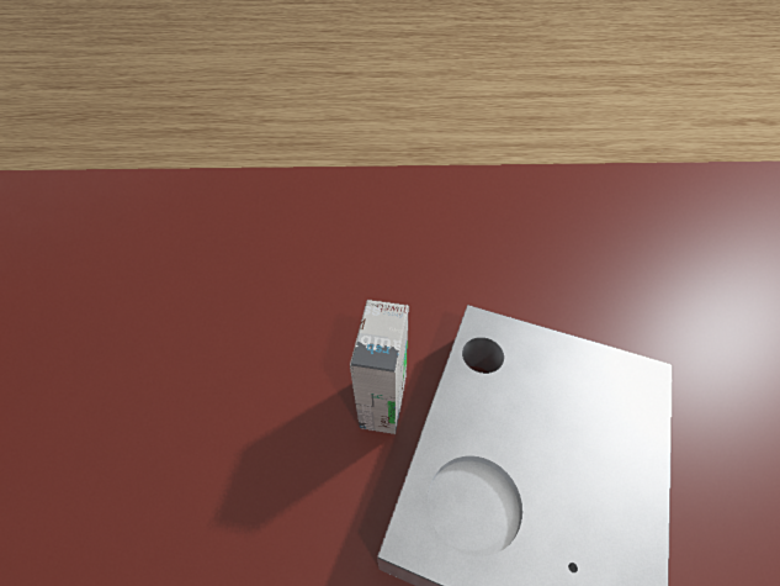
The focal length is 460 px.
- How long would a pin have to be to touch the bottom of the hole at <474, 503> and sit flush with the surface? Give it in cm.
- 0.7 cm
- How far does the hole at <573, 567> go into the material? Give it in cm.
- 0.7 cm
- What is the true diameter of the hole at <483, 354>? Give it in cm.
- 2.4 cm
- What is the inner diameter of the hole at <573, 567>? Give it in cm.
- 0.4 cm
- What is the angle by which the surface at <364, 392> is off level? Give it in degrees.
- 90 deg
